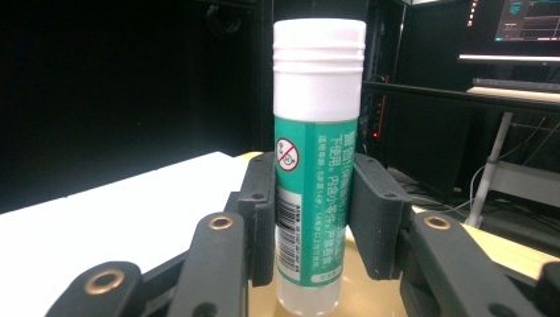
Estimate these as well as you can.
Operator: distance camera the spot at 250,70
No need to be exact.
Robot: about 145 centimetres
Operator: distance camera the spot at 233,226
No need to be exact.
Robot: about 6 centimetres
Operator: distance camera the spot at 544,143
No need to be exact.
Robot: about 150 centimetres
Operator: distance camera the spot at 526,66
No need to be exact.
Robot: about 146 centimetres
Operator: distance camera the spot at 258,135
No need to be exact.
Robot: about 152 centimetres
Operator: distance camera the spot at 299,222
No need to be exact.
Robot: about 9 centimetres
